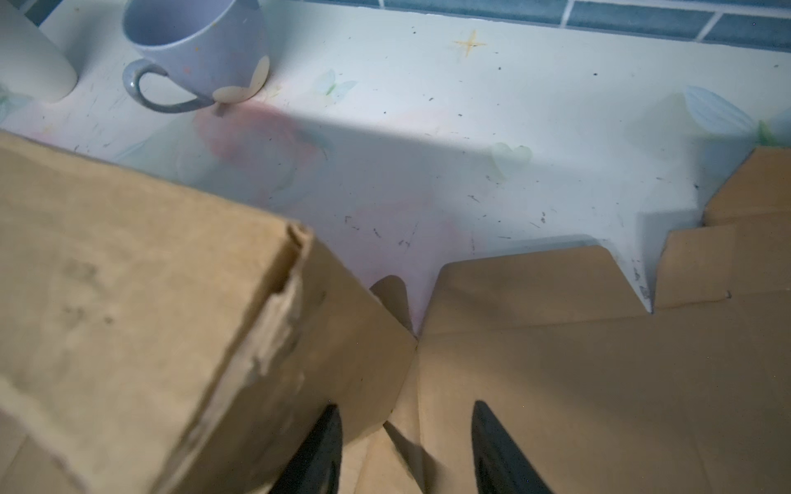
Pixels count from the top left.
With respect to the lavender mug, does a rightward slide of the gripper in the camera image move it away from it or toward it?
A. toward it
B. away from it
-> B
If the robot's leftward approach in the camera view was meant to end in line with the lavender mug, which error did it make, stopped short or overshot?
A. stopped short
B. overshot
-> A
